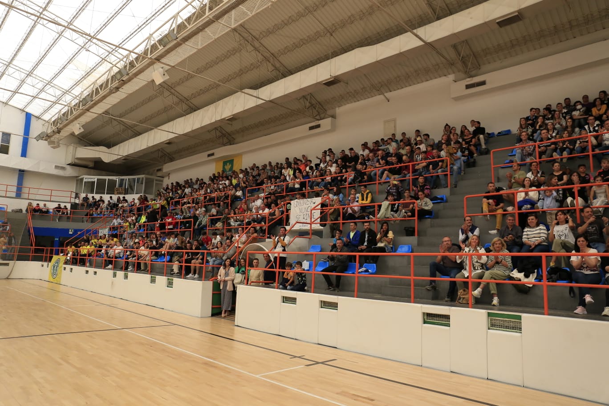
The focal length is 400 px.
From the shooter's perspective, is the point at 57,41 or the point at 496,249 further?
the point at 57,41

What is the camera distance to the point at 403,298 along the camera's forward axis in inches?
285

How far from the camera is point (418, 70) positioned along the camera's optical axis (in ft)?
47.8

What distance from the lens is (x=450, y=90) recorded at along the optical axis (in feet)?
46.5

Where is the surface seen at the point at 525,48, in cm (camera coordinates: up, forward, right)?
(475, 1238, 678)

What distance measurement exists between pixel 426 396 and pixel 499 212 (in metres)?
4.46

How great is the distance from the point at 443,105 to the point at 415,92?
129cm

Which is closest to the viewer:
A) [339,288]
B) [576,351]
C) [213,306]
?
[576,351]

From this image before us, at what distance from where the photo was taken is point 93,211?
28188 millimetres

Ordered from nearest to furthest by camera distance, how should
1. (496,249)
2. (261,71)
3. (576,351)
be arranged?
(576,351) < (496,249) < (261,71)

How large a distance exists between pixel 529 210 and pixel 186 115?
17658 millimetres

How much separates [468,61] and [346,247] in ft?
27.2

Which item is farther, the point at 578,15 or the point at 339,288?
the point at 578,15

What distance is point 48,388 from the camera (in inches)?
185

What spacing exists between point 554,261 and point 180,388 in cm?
577

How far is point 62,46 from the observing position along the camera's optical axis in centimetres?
2047

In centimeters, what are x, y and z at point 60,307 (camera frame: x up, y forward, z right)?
(-298, 1149, -695)

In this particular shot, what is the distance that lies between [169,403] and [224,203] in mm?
14112

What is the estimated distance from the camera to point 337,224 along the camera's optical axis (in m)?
11.3

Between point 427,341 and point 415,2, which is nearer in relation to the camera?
point 427,341

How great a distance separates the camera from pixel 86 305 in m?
12.2

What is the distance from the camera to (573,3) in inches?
429

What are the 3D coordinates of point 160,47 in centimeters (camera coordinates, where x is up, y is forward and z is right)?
(575, 1488, -532)
